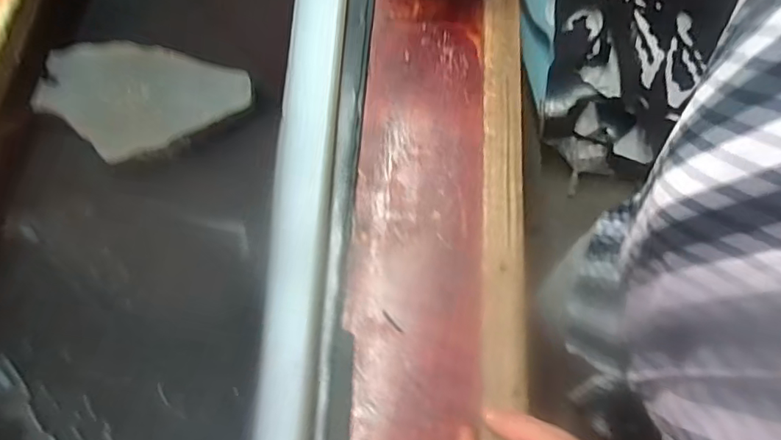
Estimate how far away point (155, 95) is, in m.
0.41
